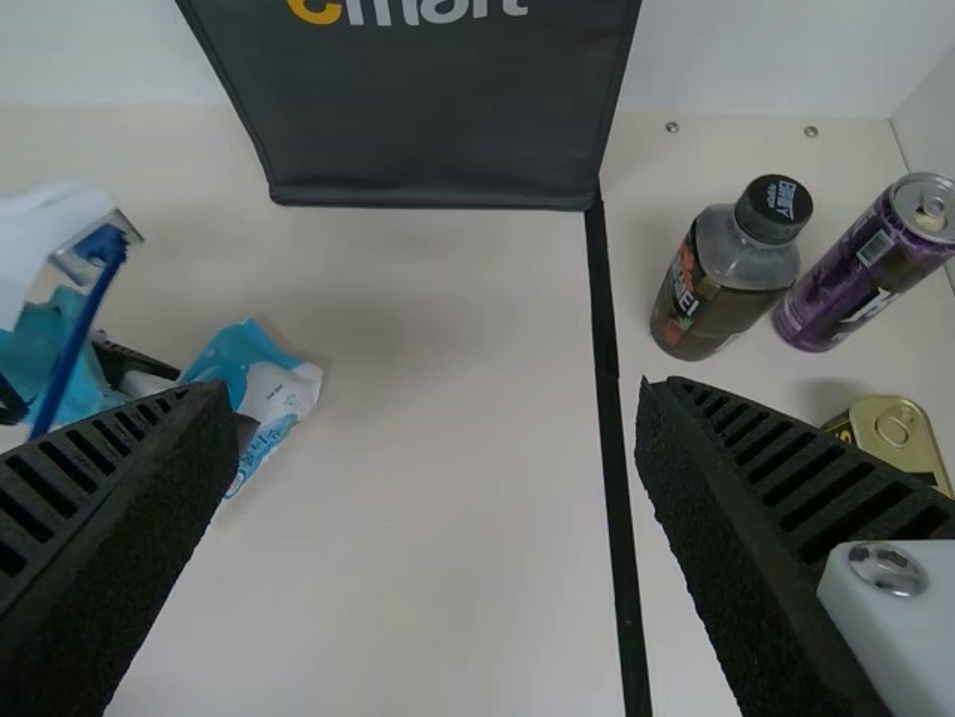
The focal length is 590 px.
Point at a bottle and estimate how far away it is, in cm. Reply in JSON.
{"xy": [734, 265], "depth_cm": 36.9}
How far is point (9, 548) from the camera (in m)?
0.07
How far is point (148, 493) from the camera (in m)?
0.08
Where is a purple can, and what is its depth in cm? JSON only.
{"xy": [903, 238], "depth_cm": 36.2}
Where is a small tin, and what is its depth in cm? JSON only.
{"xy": [890, 426], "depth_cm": 41.3}
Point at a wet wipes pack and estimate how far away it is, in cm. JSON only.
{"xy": [273, 387], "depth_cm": 41.2}
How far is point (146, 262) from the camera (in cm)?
51.6
